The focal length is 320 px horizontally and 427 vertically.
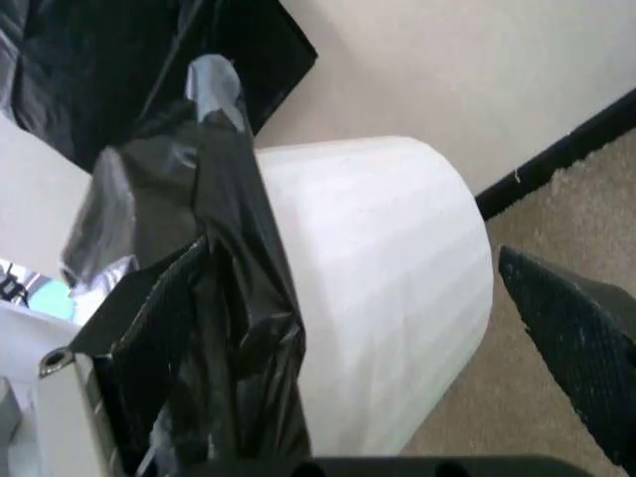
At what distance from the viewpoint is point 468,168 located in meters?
0.517

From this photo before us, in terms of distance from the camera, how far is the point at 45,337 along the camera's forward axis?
3.753 feet

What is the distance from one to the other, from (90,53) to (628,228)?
697 mm

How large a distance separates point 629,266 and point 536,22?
0.282 m

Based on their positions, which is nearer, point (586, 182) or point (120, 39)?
point (120, 39)

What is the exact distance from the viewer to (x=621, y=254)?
0.436 meters

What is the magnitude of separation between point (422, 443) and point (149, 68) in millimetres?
586

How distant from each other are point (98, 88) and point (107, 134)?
5.2cm

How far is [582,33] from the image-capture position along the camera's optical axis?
36.6 cm

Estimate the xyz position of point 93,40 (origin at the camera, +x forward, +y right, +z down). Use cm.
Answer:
(33.1, -22.9, -15.7)

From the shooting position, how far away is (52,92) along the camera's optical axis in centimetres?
36.8

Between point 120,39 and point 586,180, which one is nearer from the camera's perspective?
point 120,39

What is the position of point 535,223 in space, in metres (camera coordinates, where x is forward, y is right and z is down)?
(0.525, 0.367, -0.023)

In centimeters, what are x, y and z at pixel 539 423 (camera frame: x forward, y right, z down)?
(44.2, 31.6, 19.1)

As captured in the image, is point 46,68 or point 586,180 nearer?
point 46,68

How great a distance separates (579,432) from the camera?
16.04 inches

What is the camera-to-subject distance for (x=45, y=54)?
1.111 feet

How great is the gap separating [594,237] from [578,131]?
0.119 meters

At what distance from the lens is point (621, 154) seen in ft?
1.521

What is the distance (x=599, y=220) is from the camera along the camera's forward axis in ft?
1.523

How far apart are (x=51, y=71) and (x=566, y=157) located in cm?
70.6
